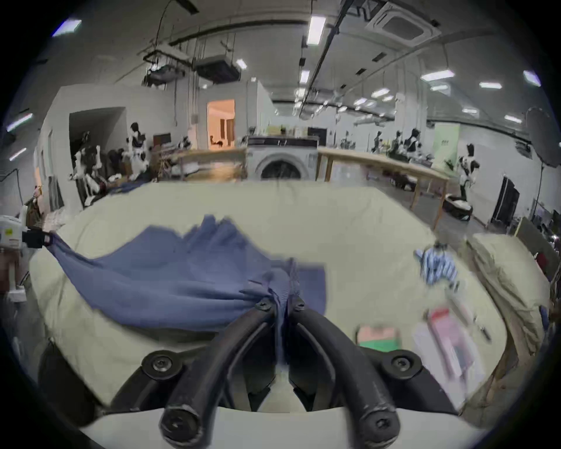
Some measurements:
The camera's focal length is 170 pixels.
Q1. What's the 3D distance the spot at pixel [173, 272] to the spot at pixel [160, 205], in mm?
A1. 582 millimetres

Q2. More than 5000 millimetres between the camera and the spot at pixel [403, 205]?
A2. no

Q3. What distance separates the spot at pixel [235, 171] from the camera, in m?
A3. 1.839 metres

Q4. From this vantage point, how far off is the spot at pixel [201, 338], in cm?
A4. 15.6 centimetres

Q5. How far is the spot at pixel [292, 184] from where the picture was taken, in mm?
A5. 890 millimetres

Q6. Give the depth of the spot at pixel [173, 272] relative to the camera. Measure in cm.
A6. 23.0 centimetres

